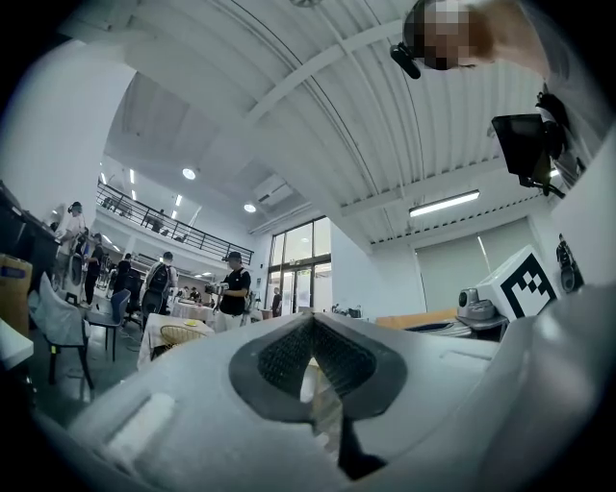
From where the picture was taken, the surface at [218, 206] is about 19 feet away.
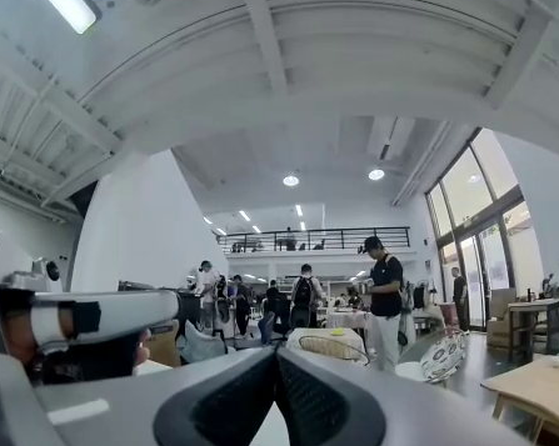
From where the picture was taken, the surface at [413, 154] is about 16 feet away.
